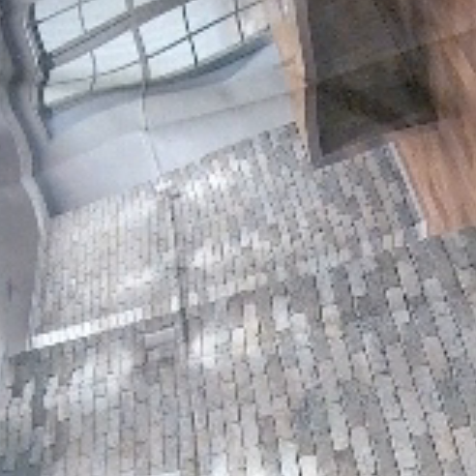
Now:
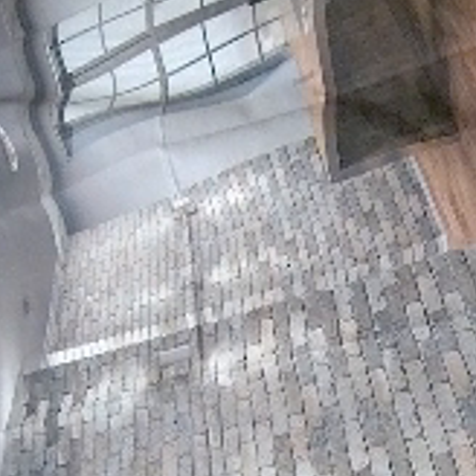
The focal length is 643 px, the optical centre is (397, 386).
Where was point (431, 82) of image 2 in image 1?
[410, 70]
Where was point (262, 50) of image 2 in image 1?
[244, 34]
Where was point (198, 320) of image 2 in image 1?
[183, 303]
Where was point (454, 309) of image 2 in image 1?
[432, 294]
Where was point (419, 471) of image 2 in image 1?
[399, 451]
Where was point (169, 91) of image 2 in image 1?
[150, 73]
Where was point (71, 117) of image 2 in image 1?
[50, 99]
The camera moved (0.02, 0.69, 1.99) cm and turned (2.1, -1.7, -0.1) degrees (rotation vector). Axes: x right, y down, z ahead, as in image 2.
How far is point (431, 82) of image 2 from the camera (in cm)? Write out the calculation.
Same point in image 1: (410, 70)
Lens distortion: small, but non-square pixels can throw off triangulation
Depth ≈ 56.4 cm
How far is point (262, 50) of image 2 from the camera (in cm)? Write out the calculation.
Same point in image 1: (244, 34)
Lens distortion: small, but non-square pixels can throw off triangulation
Depth ≈ 63.3 cm
